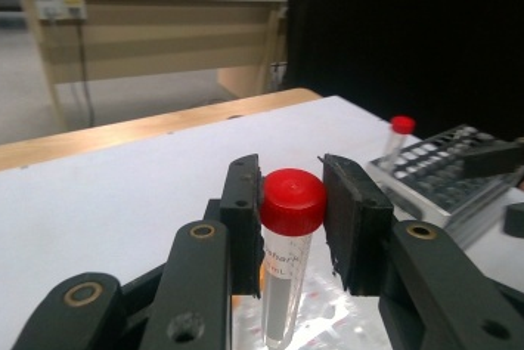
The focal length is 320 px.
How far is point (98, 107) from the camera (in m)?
1.975
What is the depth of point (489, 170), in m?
0.250
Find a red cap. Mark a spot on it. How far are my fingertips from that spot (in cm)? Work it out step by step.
Where the fingertips would meet: pixel (286, 182), depth ≈ 11.2 cm
Red cap: pixel (294, 203), depth ≈ 9.5 cm
Forward = object depth - fingertip depth = 9.5 - 11.2 = -1.7 cm
Right of the fingertips ≈ 0.1 cm
Down from the fingertips ≈ 0.6 cm
Straight-line distance = √(forward² + right² + down²) = √((-1.7)² + 0.1² + 0.6²) = 1.8 cm
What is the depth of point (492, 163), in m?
0.246
